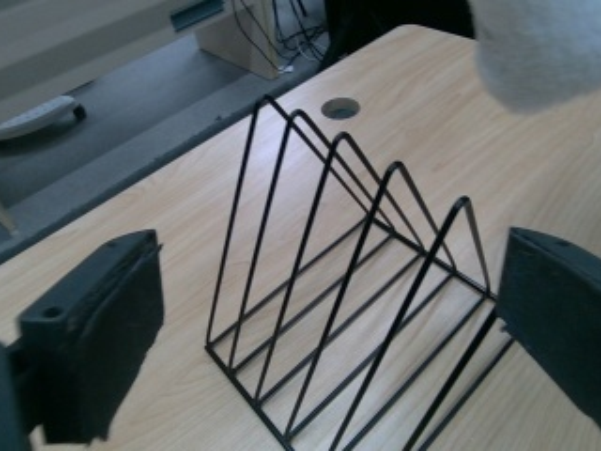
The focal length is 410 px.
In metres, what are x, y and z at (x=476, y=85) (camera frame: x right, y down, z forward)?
(0.222, -0.177, 0.522)

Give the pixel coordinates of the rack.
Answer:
[348, 290]

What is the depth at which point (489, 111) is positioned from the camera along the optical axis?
484 mm

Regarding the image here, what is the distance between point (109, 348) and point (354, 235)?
32.4cm

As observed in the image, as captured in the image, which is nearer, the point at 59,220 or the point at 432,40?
the point at 432,40

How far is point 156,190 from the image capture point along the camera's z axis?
0.452m

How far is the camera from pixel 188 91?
174.6 centimetres

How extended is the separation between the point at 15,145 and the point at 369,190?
5.670 feet

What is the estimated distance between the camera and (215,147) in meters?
0.494

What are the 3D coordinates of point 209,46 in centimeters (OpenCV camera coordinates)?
(-43.9, -86.2, 193.7)

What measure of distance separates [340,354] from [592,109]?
405 mm

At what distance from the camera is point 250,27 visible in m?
1.660

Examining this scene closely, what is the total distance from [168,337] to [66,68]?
1172mm

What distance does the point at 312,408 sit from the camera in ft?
0.930

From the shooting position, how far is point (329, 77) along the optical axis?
57.3cm

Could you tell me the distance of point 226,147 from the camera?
0.492 metres

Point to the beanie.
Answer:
(566,42)

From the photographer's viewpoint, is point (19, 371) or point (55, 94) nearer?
point (19, 371)

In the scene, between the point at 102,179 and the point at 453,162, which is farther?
the point at 102,179
